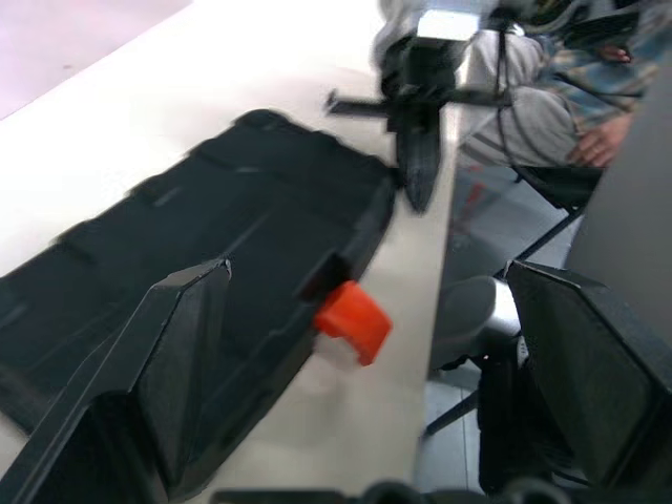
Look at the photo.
Which is closer to where the photo was taken from, the point at [587, 453] or the seated person at pixel [567, 95]?
1: the point at [587, 453] 2: the seated person at pixel [567, 95]
1

From where this photo was taken, how far away is the point at [224, 476]?
1: 41.4 cm 2: 19.3 cm
2

Can you tell if the point at [365, 269] is closer to the camera than the point at [636, 414]?
1: Yes 2: No
2

What distance is the point at [298, 144] from the camera at?
1: 15.8 cm 2: 29.6 cm
2

I'd like the distance from the camera to the point at [203, 382].
1: 3.3 cm 2: 5.2 cm 3: 13.1 cm 4: 8.2 cm
4

Work out how far the point at [426, 19] is from the camera's viewpoint.
1: 25.2 cm 2: 41.1 cm 3: 67.0 cm
1

How far apart, point to point, are the point at [426, 19] and the seated person at pixel [567, 95]?
1: 96.4 cm 2: 137.0 cm
1

